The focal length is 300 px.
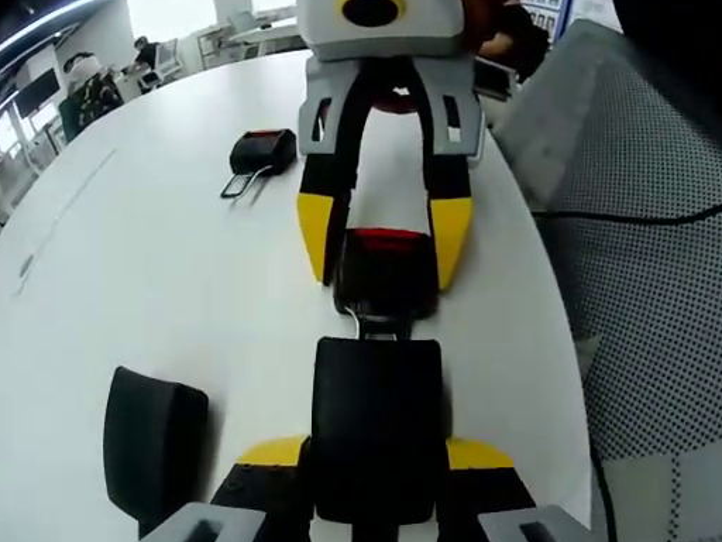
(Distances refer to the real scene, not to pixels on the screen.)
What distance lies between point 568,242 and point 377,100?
173 millimetres

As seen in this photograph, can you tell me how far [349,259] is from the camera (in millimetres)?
145

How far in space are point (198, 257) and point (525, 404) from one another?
220 mm

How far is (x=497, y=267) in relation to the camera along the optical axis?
17.4cm

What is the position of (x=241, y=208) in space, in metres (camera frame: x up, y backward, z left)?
(0.049, -0.213, 0.091)

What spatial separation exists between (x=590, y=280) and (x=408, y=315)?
0.139m

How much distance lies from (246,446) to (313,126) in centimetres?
16.9

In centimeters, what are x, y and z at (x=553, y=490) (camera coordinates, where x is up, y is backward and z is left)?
(-10.6, -9.3, -9.5)

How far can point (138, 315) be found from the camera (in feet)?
0.523

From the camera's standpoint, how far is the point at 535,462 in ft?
0.342

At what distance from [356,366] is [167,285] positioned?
0.149 m

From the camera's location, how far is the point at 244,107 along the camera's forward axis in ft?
1.150

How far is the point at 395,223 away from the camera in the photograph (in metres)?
0.197

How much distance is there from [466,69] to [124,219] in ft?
1.010

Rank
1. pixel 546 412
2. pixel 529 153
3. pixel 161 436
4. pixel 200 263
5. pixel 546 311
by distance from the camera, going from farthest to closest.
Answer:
pixel 529 153 > pixel 200 263 > pixel 546 311 > pixel 546 412 > pixel 161 436

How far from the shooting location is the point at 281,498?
6.0 cm

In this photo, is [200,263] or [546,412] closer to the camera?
[546,412]

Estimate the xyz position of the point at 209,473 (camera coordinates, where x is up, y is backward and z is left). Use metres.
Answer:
(-0.095, -0.105, 0.075)

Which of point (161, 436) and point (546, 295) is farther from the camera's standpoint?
point (546, 295)

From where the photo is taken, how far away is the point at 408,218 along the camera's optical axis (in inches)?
7.87

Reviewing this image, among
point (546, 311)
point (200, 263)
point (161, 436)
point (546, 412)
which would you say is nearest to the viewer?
point (161, 436)

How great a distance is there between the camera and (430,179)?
0.140m

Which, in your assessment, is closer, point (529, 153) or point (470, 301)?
point (470, 301)
